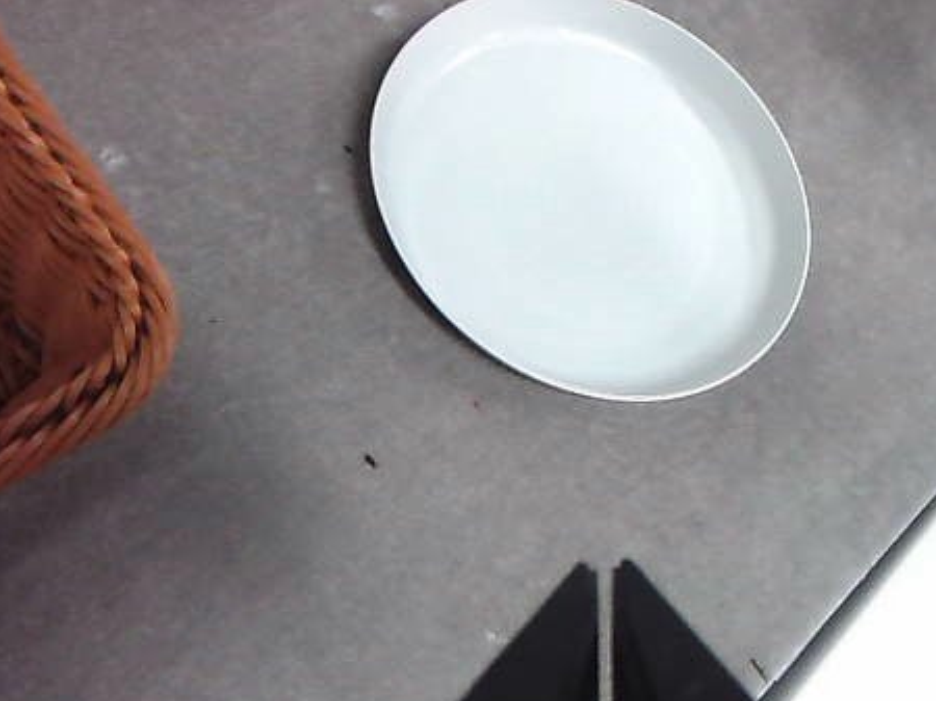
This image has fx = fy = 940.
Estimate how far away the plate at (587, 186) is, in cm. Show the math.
True size ≈ 18.8 cm
Opposite edges: (424, 27), (756, 359)
Size in pixels = √((756 - 424)² + (359 - 27)²) = 470 px
Depth = focal length × true size / size in pixels = 940 × 18.8 / 470 = 37.6 cm
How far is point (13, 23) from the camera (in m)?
0.331
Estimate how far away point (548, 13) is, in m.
0.406
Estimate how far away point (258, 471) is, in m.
0.309
